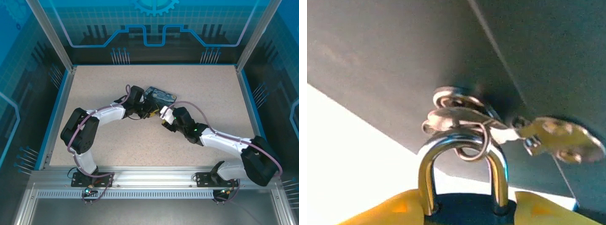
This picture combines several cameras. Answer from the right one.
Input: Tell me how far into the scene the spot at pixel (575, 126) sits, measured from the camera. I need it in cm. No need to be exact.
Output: 6 centimeters
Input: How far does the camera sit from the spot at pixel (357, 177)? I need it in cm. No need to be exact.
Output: 18 centimeters
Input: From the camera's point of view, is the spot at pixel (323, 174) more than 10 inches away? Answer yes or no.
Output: no
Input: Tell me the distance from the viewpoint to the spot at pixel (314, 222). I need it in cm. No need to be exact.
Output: 17 centimeters
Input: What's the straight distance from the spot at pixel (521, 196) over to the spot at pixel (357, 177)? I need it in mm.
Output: 115 millimeters
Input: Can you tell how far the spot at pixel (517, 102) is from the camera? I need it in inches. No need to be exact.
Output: 3 inches
